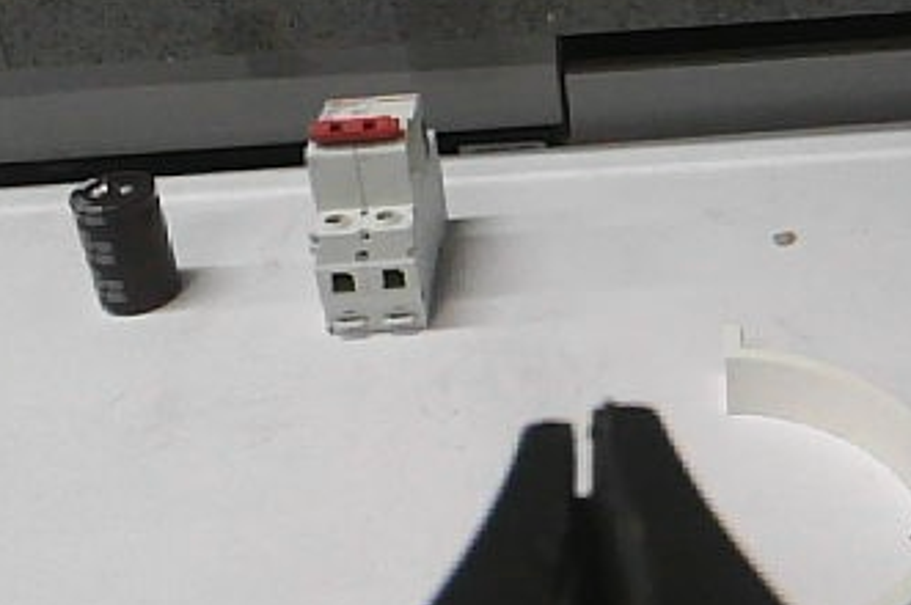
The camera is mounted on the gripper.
**If a pan meant to centre the dark cylinder at pixel (119, 215) went the right way but far too far, which edge of the view would the dark cylinder at pixel (119, 215) drift toward, right or left?
A: left B: right**
B

**When pixel columns are numbered from the left, which object has the smaller column index, the white breaker at pixel (370, 155) or the dark cylinder at pixel (119, 215)?
A: the dark cylinder B: the white breaker**
A

